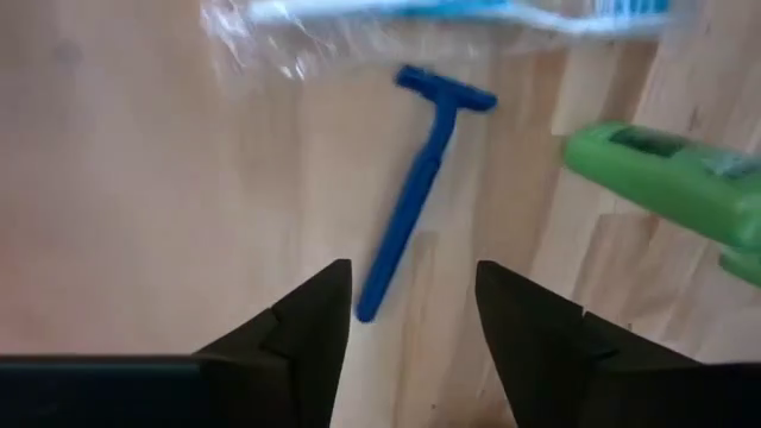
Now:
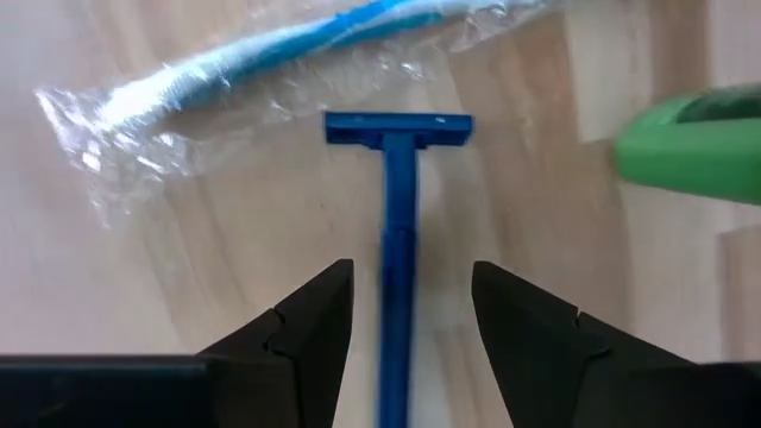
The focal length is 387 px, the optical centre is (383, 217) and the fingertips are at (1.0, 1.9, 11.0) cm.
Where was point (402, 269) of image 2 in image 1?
[422, 187]
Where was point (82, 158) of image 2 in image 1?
[219, 39]
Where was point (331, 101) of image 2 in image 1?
[409, 56]
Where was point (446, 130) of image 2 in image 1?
[478, 101]
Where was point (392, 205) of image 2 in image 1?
[432, 142]
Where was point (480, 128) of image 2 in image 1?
[495, 106]
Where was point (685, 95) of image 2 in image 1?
[617, 123]
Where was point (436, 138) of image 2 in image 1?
[469, 104]
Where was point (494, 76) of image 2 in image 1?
[515, 75]
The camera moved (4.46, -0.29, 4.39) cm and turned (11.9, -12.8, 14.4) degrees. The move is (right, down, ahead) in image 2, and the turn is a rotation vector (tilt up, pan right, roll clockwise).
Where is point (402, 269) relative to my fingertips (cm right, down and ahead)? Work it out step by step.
Match in image 1: (422, 187)
Lens distortion: small
With the camera's turn undone = (422, 187) rotated by (-11.9, 12.8, -14.4) degrees = (514, 247)
Parallax in x = 514 − 402 = 112 px
Pixels from centre = 514 − 383 = 131 px
Depth = (focal length × move right − pixels from centre × move ahead) ÷ parallax = (387 × 4.46 − 131 × 4.39) ÷ 112 = (1726.02 − 575.09) ÷ 112 = 1150.93 ÷ 112 = 10.3 cm
Right of the camera = (x − centre x) × depth ÷ focal length = (402 − 383) × 10.3 ÷ 387 = 0.5 cm
Down from the camera = (y − centre y) × depth ÷ focal length = (269 − 217) × 10.3 ÷ 387 = 1.4 cm
Offset = (right, down, depth) − fingertips = (0.5, 1.4, 10.3) − (1.0, 1.9, 11.0) = (-0.5, -0.5, -0.7) cm
Would the fingertips close on that exact spot? yes
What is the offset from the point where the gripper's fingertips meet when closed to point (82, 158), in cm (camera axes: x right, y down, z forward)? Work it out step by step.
Match in image 1: (219, 39)
Lens distortion: small
With the camera's turn undone = (219, 39) rotated by (-11.9, 12.8, -14.4) degrees = (295, 167)
Parallax in x = 295 − 82 = 213 px
Pixels from centre = 295 − 383 = -88 px
Depth = (focal length × move right − pixels from centre × move ahead) ÷ parallax = (387 × 4.46 − (-88) × 4.39) ÷ 213 = (1726.02 − (-386.32)) ÷ 213 = 2112.34 ÷ 213 = 9.9 cm
Right of the camera = (x − centre x) × depth ÷ focal length = (82 − 383) × 9.9 ÷ 387 = -7.7 cm
Down from the camera = (y − centre y) × depth ÷ focal length = (158 − 217) × 9.9 ÷ 387 = -1.5 cm
Offset = (right, down, depth) − fingertips = (-7.7, -1.5, 9.9) − (1.0, 1.9, 11.0) = (-8.7, -3.4, -1.1) cm
Would the fingertips close on that exact spot? no
